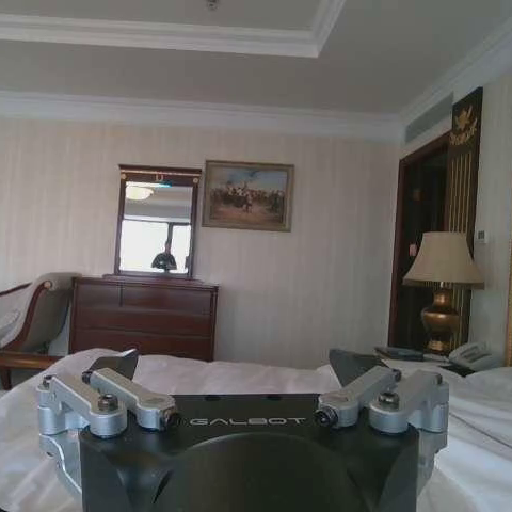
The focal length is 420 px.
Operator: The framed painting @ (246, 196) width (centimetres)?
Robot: 75.7 centimetres
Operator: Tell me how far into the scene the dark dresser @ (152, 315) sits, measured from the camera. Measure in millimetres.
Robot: 3235 millimetres
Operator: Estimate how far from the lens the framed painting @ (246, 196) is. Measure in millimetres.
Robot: 3692 millimetres
